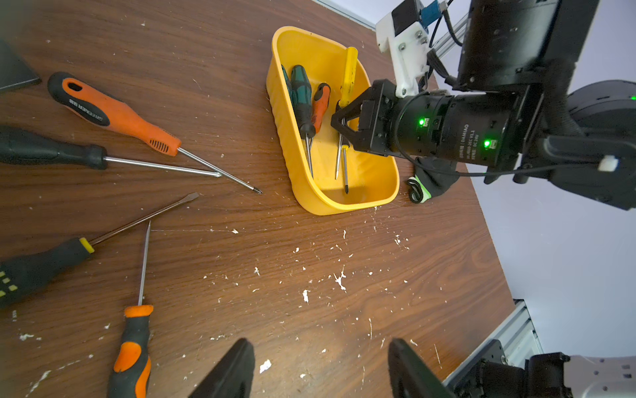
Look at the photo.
- In this camera frame, is the big orange screwdriver at column 113, row 114 above or below where the gripper is pointing, i.e. should it move up or down?
- Up.
- side-to-side offset of the small orange screwdriver at column 132, row 351 from fingertips
- Left: 14.9 cm.
- If the hand keeps moving straight where it points, how far until the fingertips are level with the small orange screwdriver at column 132, row 351?
- Roughly 5.1 cm.
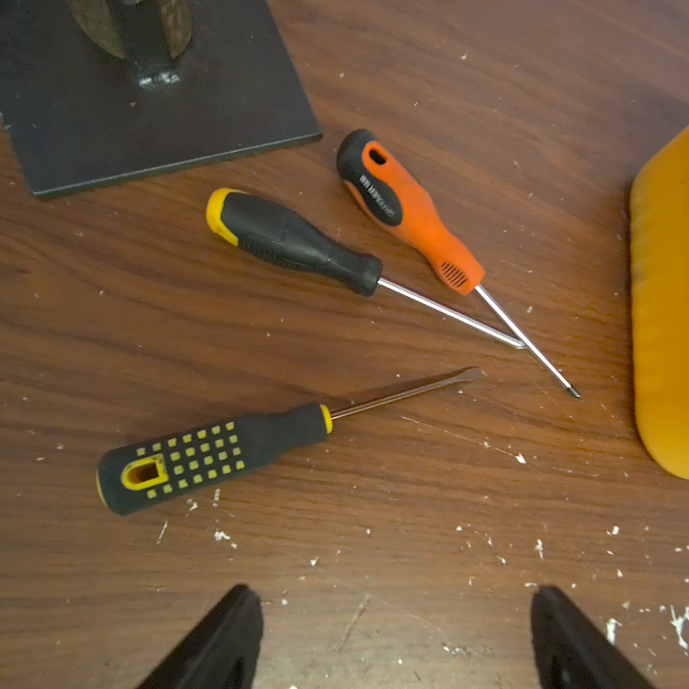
- In this camera frame, is the yellow cap at column 215, row 215 above or below where the gripper is pointing, i.e. should it move up or down?
- Up.
- side-to-side offset of the yellow cap at column 215, row 215 from fingertips
- Left: 8.3 cm.
- If the hand keeps moving straight where it points, how far until the fingertips are level with the yellow cap at column 215, row 215?
- Roughly 13.2 cm.
